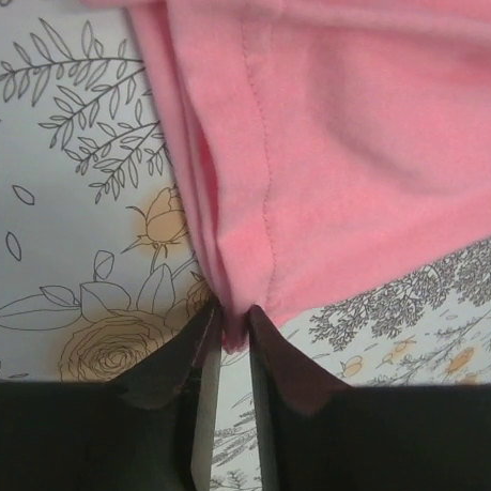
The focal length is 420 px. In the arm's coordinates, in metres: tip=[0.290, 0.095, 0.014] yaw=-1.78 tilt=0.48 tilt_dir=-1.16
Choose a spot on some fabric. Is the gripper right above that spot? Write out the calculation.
Fabric: at (354, 139)
Spot straight below the gripper: (227, 304)
Offset right in the picture ≈ 0.043 m
Offset up in the picture ≈ 0.055 m
Picture right, in the arm's axes = (cos(yaw), sin(yaw)) = (cos(-1.78), sin(-1.78)) = (-0.208, -0.978)
Picture up, in the arm's axes = (-sin(yaw), cos(yaw)) = (0.978, -0.208)
Move = offset right * picture right + offset up * picture up = 0.043 * (-0.208, -0.978) + 0.055 * (0.978, -0.208) = (0.045, -0.053) m
Goal = tip + move = (0.290, 0.095) + (0.045, -0.053) = (0.335, 0.042) m
Length of the move = sqrt(0.045^2 + (-0.053)^2) = 0.070 m
Lined up (within 0.02 m)? 0.070 >= 0.02, so no
